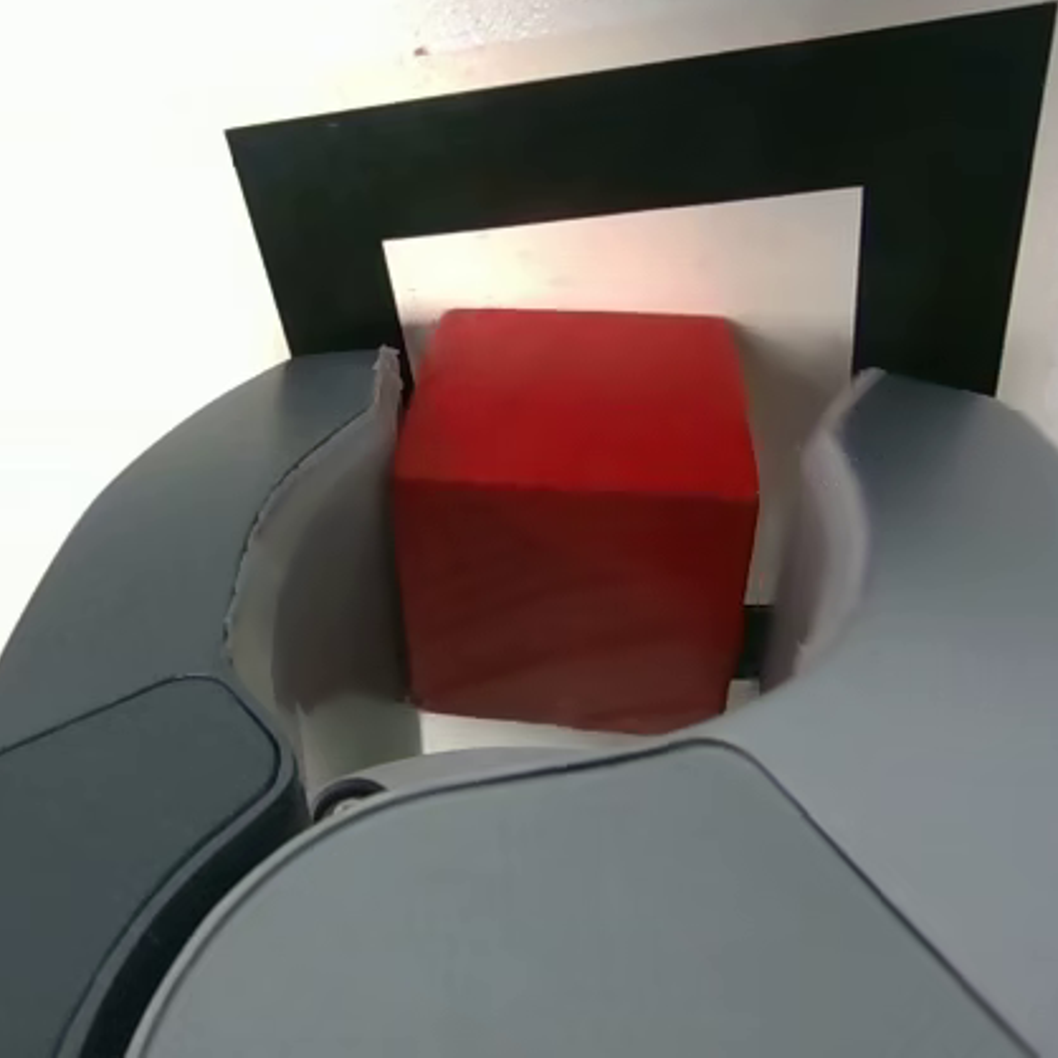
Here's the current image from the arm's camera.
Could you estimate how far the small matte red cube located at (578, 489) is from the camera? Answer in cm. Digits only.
10.7
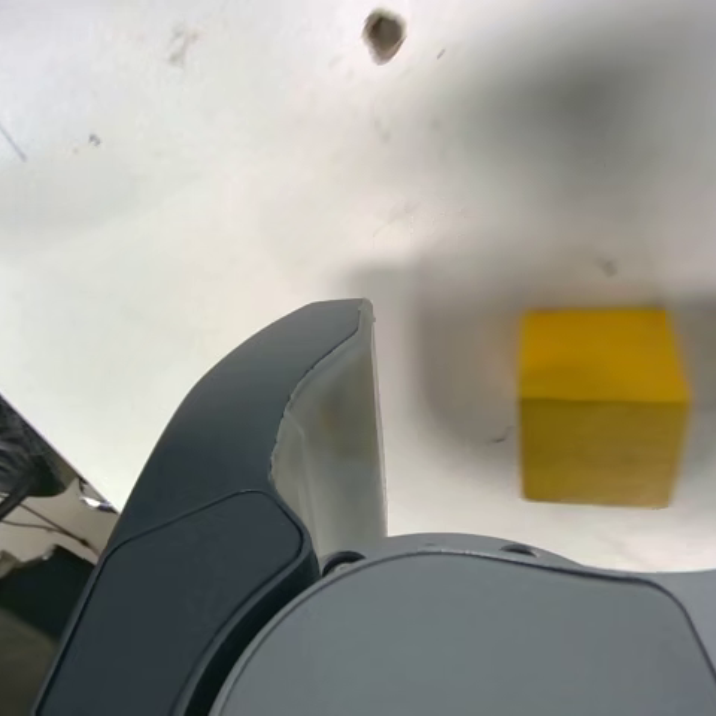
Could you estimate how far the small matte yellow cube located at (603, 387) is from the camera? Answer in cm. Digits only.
14.3
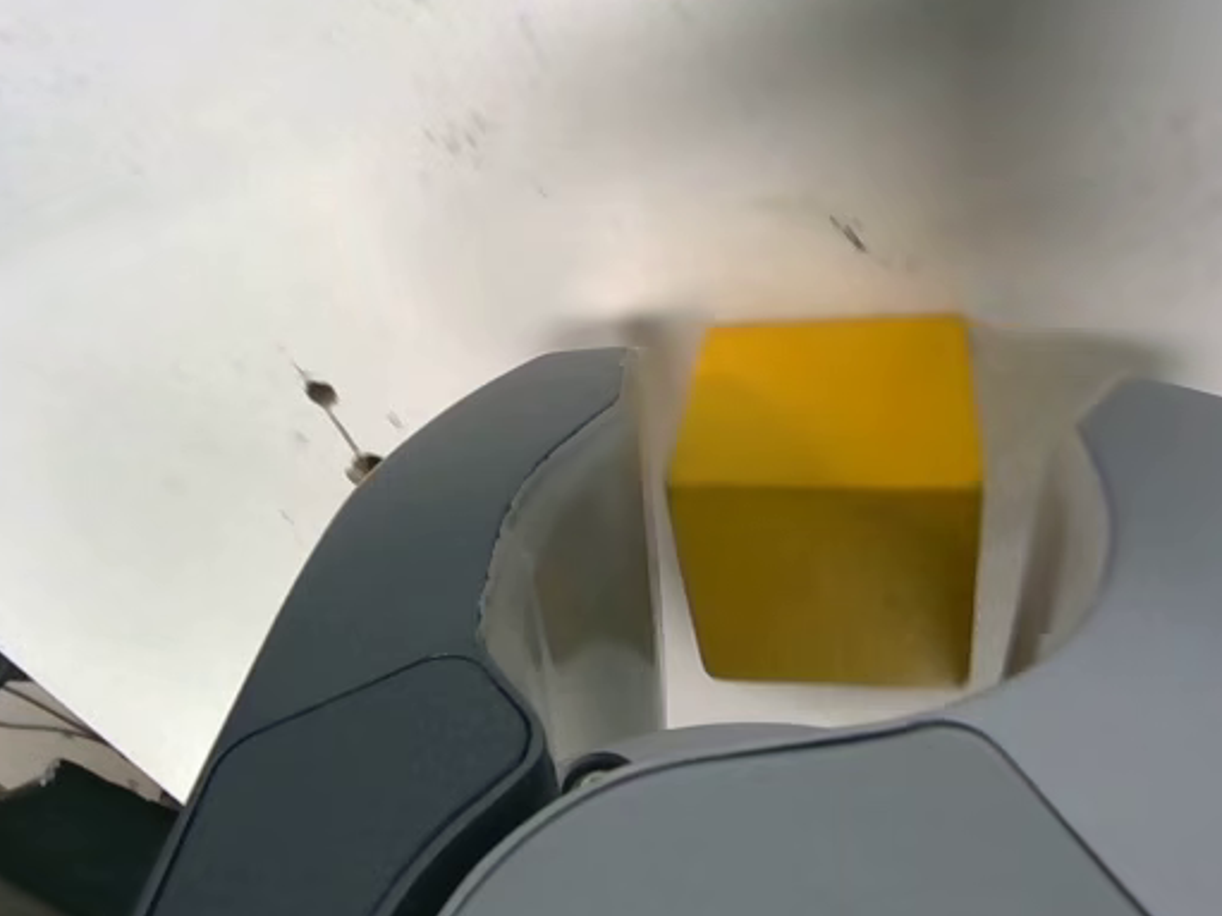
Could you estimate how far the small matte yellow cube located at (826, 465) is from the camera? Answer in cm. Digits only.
11.4
